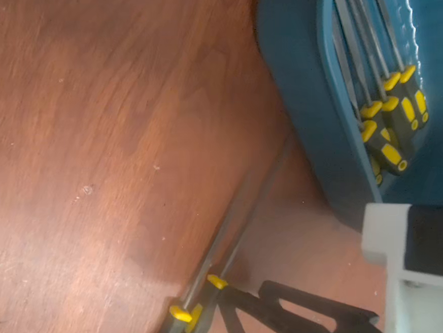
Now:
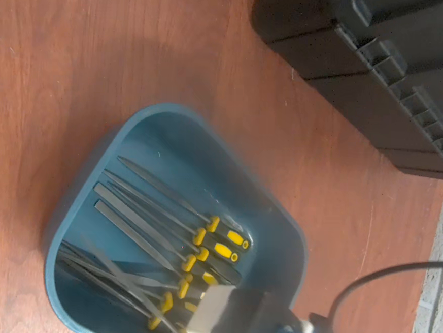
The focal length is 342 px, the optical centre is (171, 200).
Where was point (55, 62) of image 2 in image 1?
out of view
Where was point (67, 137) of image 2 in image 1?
out of view
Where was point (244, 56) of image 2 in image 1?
out of view
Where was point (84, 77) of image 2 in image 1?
out of view
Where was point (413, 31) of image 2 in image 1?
out of view
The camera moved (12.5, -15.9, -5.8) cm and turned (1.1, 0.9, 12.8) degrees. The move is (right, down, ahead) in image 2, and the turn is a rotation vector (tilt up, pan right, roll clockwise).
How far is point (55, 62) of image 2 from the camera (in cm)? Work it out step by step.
Match in image 1: out of view, so can't triangulate
Depth by eye ≈ 25.7 cm
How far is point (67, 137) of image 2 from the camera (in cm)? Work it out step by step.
Match in image 1: out of view, so can't triangulate
Depth by eye ≈ 27.0 cm
